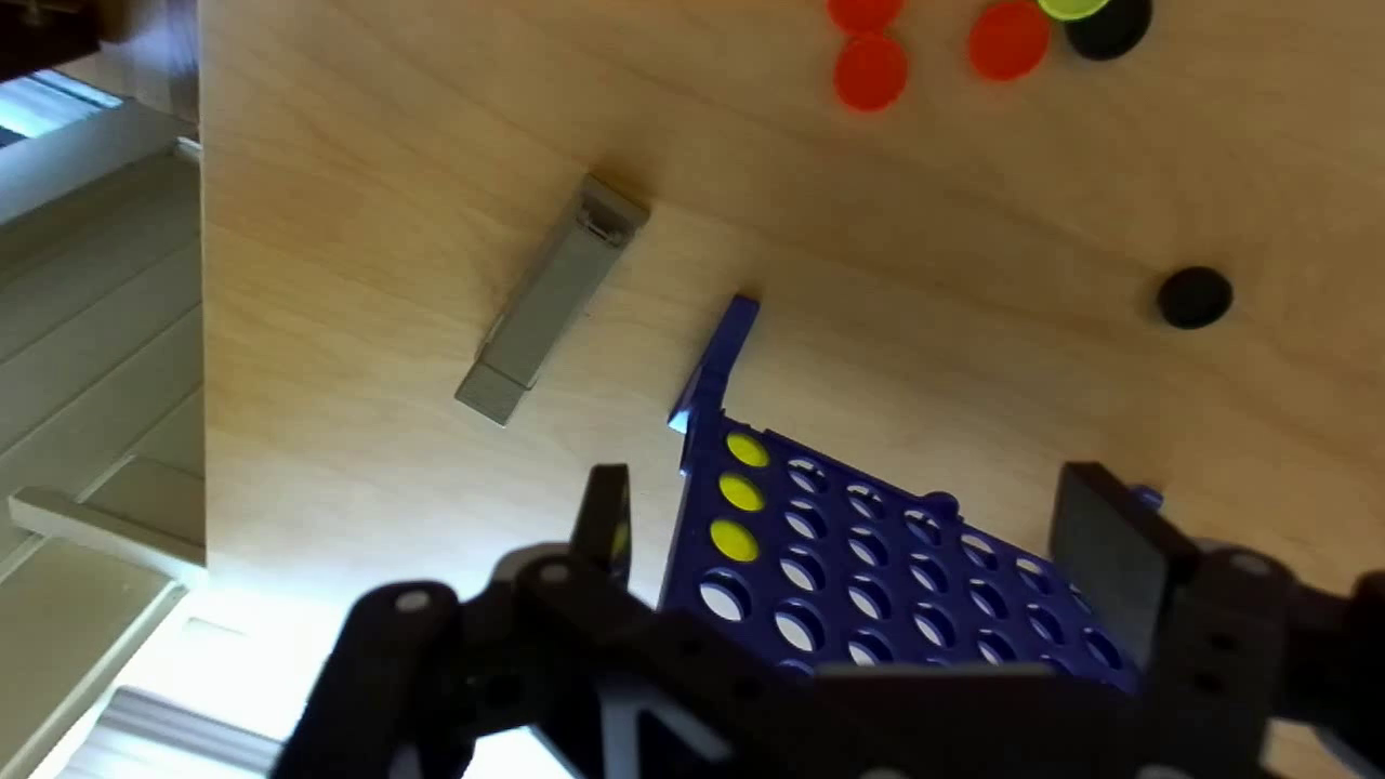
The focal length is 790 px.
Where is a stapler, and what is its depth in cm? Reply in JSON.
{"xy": [551, 296], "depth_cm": 39.4}
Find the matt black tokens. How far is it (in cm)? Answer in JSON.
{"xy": [1194, 296], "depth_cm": 38.5}
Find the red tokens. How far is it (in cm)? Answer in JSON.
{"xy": [871, 74], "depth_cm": 34.9}
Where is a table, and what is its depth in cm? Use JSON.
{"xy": [942, 248], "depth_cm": 39.5}
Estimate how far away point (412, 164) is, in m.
0.41
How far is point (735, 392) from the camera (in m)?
0.47
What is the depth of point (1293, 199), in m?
0.36
